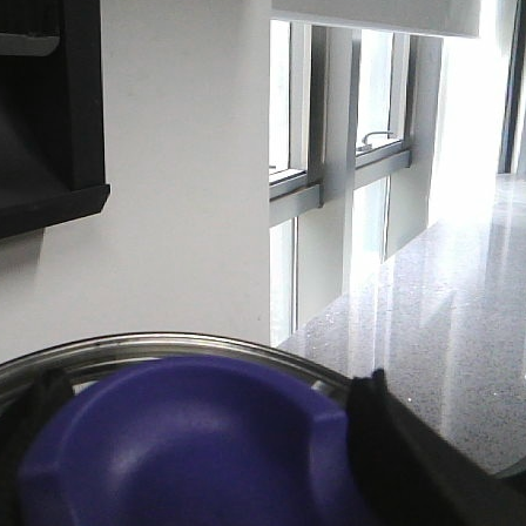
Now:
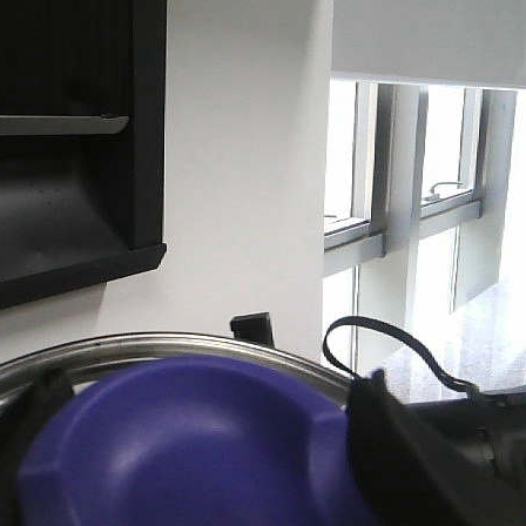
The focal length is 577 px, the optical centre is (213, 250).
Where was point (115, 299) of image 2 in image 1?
[55, 248]
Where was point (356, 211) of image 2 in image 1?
[293, 162]
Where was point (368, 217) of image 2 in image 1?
[305, 168]
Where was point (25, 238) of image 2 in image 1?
out of view
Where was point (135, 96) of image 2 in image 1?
[67, 12]
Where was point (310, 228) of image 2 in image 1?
[256, 173]
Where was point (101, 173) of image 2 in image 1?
[32, 104]
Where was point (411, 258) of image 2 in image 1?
[347, 208]
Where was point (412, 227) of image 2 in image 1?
[348, 177]
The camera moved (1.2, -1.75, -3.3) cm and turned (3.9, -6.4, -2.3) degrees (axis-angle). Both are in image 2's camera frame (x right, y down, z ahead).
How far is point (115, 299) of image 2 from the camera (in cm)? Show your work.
Same point in image 1: (55, 248)
Lens distortion: small
Corrected for the turn = (55, 248) rotated by (-3.9, 6.4, 2.3) degrees = (122, 282)
Disparity in y = 282 - 299 = -17 px
Pixels from centre = 282 - 250 = 32 px
Depth = (focal length * move down - pixels from centre * move ahead) / disparity = (577 * (-1.75) - 32 * (-3.3)) / (-17) = (-1009.75 - (-105.6)) / (-17) = -904.15 / (-17) = 53.2 cm
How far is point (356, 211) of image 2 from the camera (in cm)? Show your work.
Same point in image 1: (293, 162)
Lens distortion: small
Corrected for the turn = (293, 162) rotated by (-3.9, 6.4, 2.3) degrees = (362, 205)
Disparity in x = 362 - 356 = 6 px, too small to triangulate
Depth: about 168.1 cm
